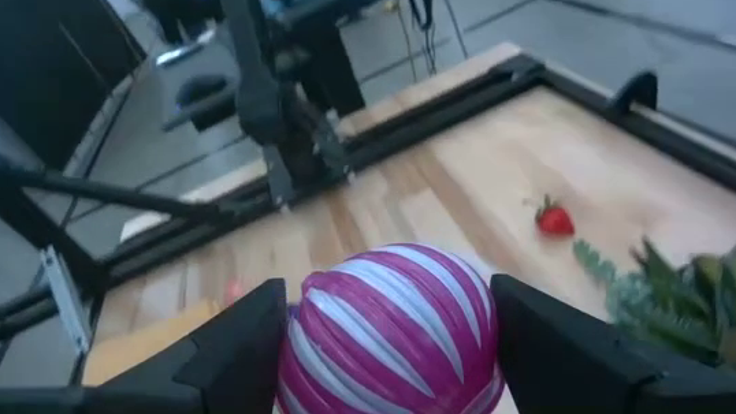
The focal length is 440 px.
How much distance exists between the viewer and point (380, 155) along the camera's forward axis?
660 millimetres

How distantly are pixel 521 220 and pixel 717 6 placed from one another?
103.22 inches

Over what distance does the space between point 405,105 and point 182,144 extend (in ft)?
9.764

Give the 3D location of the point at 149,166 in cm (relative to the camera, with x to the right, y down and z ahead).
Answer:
(-161.7, -30.4, 321.2)

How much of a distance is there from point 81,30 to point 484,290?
214.00 inches

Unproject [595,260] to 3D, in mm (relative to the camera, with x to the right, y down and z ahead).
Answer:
(206, 49, 411)

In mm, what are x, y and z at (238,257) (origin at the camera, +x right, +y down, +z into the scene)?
(-179, 70, 604)

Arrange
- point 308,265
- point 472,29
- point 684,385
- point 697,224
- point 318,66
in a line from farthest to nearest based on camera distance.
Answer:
point 472,29
point 318,66
point 308,265
point 697,224
point 684,385

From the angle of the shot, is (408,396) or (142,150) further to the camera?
(142,150)

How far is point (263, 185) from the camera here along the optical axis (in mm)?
688

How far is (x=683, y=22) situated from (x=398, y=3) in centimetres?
206.4

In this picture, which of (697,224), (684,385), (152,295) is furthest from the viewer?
(152,295)

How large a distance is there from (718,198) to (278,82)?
1.585ft

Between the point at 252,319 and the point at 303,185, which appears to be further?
the point at 303,185

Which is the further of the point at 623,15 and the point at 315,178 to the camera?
the point at 623,15

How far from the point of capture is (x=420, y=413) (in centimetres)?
7.9

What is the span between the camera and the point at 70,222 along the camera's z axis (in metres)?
2.943

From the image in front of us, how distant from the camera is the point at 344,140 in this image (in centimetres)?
70.9

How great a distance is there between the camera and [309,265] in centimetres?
54.4

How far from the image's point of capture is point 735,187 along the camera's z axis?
1.399ft

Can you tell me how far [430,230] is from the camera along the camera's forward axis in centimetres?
52.0

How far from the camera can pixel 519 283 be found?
0.102 m

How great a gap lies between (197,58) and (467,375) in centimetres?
133.8
